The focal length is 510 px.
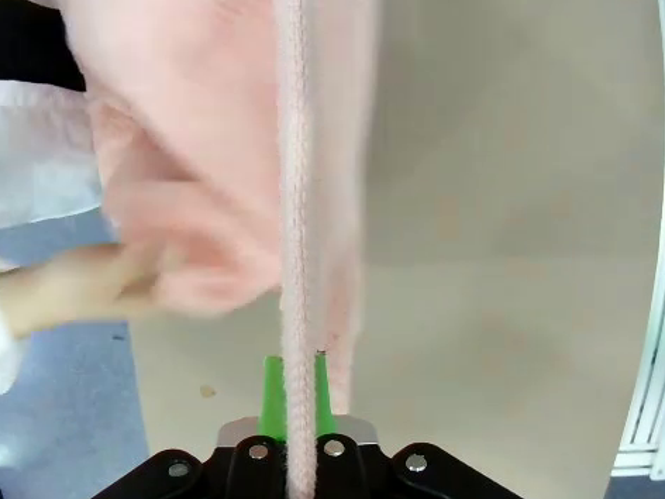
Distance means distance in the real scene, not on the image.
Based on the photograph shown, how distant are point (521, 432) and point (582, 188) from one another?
0.886 ft

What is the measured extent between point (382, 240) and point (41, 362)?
6.036ft

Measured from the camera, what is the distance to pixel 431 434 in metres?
0.541

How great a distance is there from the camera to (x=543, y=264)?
0.477 meters

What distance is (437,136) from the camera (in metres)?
0.472

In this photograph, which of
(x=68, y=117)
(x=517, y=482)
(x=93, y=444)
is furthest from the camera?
(x=93, y=444)

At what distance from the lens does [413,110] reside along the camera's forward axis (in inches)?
18.53

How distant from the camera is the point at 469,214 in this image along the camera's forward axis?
1.582ft

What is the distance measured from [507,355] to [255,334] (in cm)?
27.3

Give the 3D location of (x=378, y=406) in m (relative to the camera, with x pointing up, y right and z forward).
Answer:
(-0.173, 0.052, 0.546)

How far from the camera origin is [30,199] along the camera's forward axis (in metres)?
0.480

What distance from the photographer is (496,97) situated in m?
0.452

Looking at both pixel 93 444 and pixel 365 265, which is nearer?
pixel 365 265

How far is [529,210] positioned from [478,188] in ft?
0.179

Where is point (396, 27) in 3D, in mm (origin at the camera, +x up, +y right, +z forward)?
(211, 63, 456)

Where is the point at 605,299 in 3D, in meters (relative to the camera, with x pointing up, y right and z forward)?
(-0.050, 0.279, 0.470)

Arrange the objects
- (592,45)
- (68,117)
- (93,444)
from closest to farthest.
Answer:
1. (592,45)
2. (68,117)
3. (93,444)

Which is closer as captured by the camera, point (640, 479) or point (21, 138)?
point (21, 138)

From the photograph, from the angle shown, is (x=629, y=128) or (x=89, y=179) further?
(x=89, y=179)

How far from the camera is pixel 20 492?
207.5cm

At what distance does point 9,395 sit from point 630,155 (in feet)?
7.844

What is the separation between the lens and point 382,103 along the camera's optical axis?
1.558 ft

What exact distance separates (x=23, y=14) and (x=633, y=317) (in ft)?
2.247
